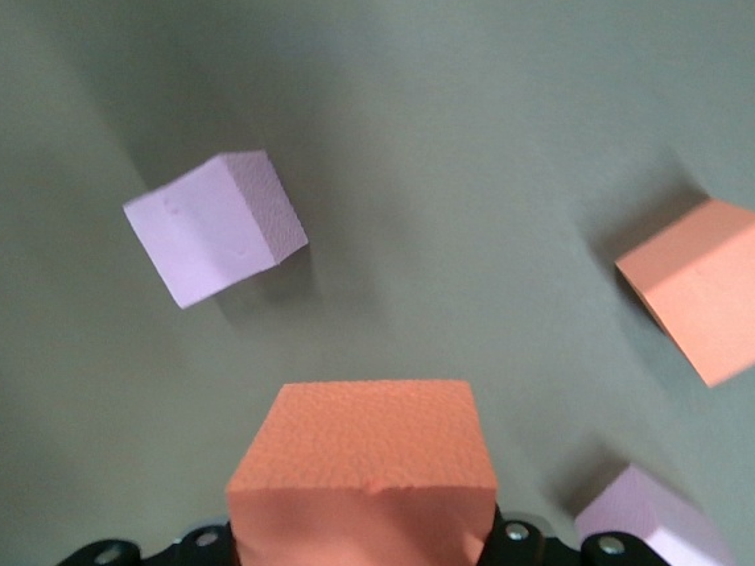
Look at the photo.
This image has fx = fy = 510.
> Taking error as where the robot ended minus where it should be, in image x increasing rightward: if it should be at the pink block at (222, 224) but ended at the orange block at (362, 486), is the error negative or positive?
Positive
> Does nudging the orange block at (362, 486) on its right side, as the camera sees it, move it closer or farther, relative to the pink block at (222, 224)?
Closer
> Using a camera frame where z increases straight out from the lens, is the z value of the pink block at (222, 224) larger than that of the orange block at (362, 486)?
Yes
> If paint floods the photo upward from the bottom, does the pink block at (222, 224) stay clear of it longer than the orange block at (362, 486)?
Yes
